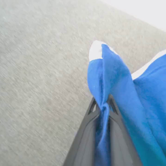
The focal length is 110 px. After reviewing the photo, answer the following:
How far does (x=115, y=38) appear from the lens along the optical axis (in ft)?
0.68

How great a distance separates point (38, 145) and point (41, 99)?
0.175 feet

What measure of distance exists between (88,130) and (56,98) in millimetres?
95

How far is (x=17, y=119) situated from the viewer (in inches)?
5.85

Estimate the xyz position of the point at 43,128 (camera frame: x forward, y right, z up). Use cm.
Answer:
(14.1, -4.6, -5.2)

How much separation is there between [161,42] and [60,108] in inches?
8.84

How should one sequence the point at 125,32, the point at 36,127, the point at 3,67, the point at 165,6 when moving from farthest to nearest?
the point at 165,6 → the point at 125,32 → the point at 3,67 → the point at 36,127

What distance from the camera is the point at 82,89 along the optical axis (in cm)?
15.7

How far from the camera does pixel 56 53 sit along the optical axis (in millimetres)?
188

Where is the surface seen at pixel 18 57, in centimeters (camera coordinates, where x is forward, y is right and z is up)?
(18.7, -9.6, 3.8)

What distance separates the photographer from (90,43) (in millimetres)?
198

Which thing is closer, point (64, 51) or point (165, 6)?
point (64, 51)

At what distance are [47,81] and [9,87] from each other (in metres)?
0.05

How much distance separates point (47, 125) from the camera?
0.465ft

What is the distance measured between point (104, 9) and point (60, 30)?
0.429 ft

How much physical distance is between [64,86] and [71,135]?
63mm

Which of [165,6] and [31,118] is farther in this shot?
[165,6]

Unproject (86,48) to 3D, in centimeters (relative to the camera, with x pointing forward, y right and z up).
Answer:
(19.3, 0.6, 5.8)

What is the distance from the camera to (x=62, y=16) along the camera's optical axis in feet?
0.78

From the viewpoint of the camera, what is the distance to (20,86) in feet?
0.55

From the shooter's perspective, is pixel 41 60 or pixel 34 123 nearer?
pixel 34 123

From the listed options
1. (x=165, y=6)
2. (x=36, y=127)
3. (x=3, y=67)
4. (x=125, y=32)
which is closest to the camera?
(x=36, y=127)

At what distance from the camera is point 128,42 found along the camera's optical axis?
20.2 cm
